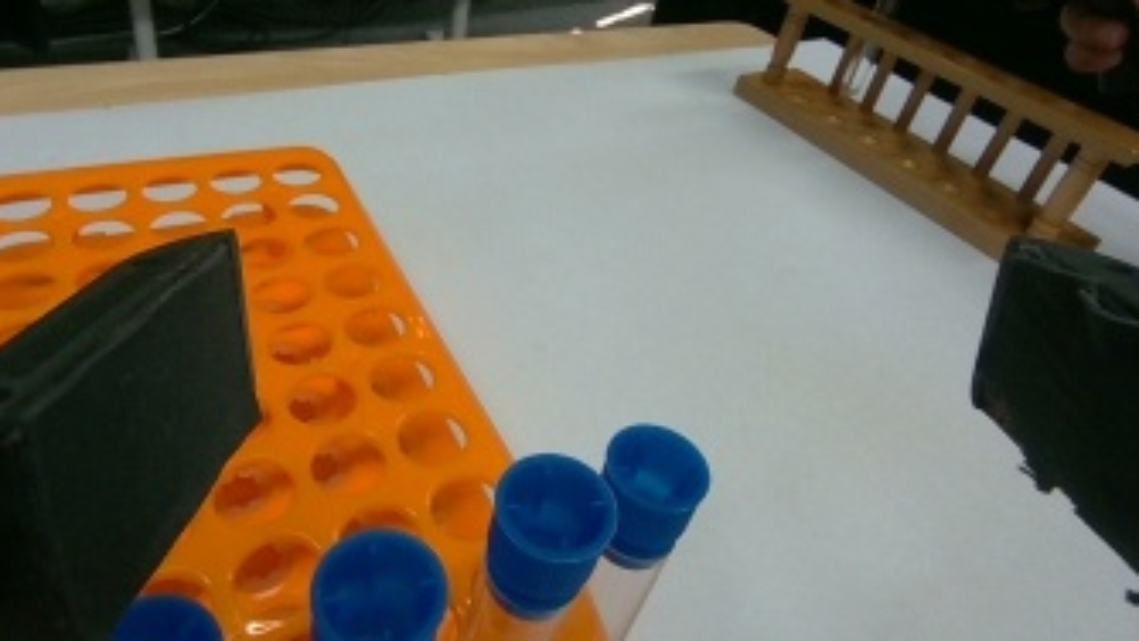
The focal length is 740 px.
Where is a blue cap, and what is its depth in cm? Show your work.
Pixel: (380, 581)
Endpoints: (312, 584), (445, 584)
Span in pixels = 445 - 312 = 133 px
True span ≈ 1.6 cm
Depth = focal length · true span / span in pixels = 740 · 1.6 / 133 = 8.9 cm
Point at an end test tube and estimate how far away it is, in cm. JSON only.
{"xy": [656, 465], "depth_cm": 12.1}
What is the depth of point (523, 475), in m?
0.102
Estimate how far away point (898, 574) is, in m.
0.242
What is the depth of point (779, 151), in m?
0.486
